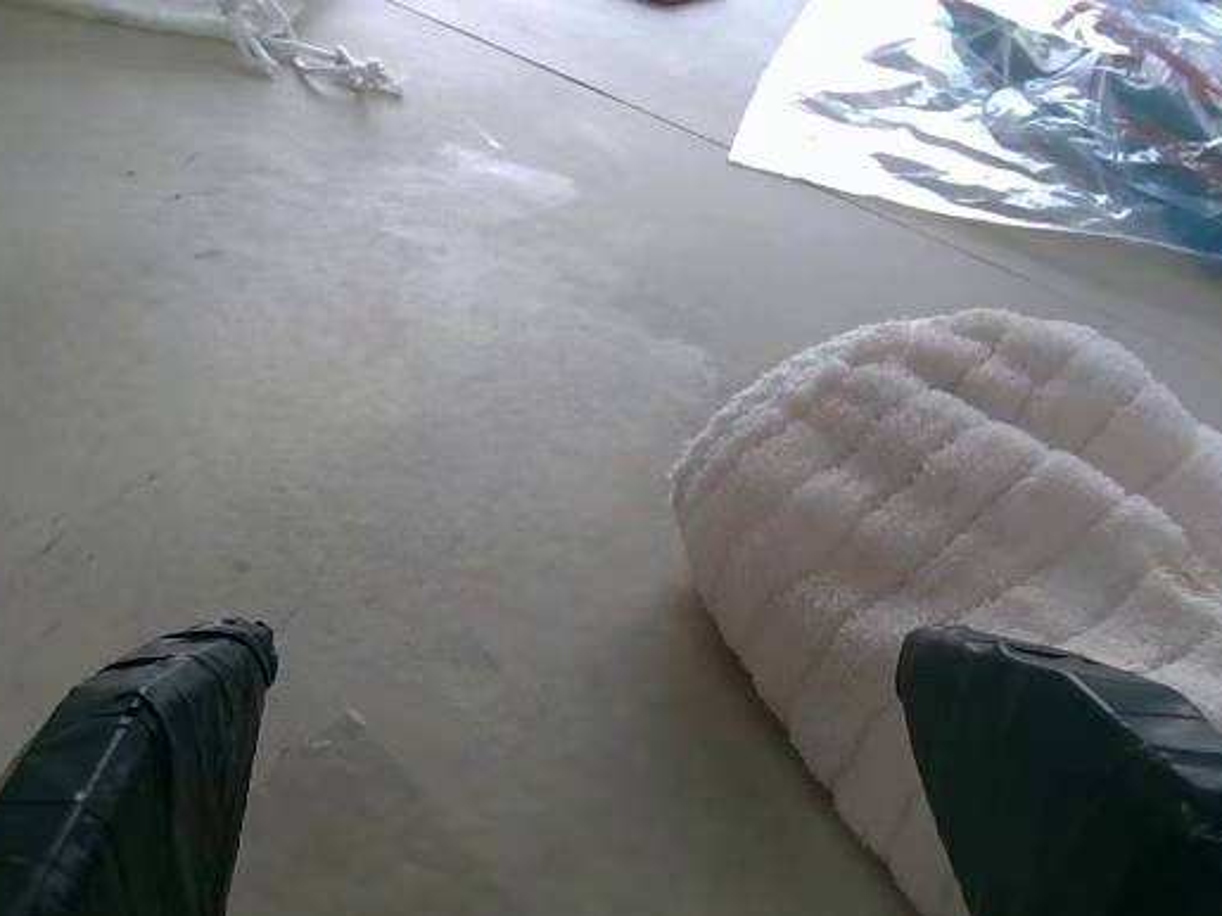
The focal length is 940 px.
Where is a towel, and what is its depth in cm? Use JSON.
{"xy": [990, 473], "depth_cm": 13.3}
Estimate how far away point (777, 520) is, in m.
0.145
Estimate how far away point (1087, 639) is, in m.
0.122
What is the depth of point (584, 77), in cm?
37.0
